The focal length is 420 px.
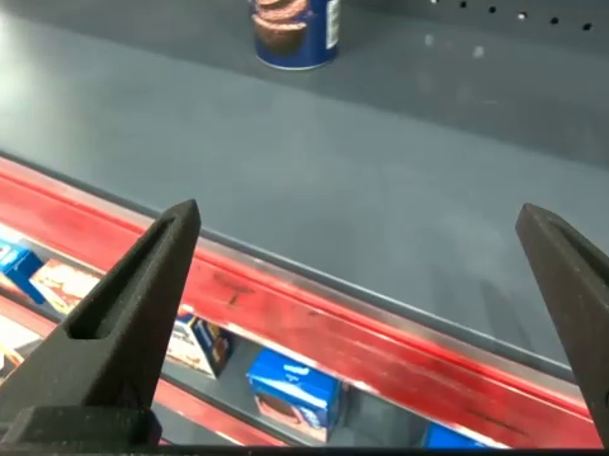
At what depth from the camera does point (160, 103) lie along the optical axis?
0.337 metres

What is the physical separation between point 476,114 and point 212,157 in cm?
20.9

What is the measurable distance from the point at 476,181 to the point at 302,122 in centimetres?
13.6

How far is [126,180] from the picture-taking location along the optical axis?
286 millimetres

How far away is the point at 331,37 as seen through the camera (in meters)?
0.368

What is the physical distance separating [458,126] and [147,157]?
0.233 meters

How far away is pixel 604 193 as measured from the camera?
267 millimetres

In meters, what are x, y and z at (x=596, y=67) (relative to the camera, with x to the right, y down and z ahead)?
(0.265, -0.146, 0.355)

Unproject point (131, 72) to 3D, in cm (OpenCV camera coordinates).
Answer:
(-14.7, -13.3, 36.2)

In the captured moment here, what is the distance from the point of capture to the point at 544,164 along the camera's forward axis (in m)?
0.288

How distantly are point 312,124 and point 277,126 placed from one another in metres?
0.027

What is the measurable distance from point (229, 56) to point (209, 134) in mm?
110

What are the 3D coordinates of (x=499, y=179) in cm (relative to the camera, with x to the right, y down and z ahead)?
(13.4, -3.4, 27.6)

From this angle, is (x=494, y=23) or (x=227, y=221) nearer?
(x=227, y=221)

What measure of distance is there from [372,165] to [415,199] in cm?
4.2

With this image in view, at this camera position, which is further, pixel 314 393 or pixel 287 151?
pixel 314 393

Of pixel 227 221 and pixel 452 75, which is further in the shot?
pixel 452 75

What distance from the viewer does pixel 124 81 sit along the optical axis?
354mm

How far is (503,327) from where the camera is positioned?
0.667 feet

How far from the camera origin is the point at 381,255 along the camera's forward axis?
0.239m

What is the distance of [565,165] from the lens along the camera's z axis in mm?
285
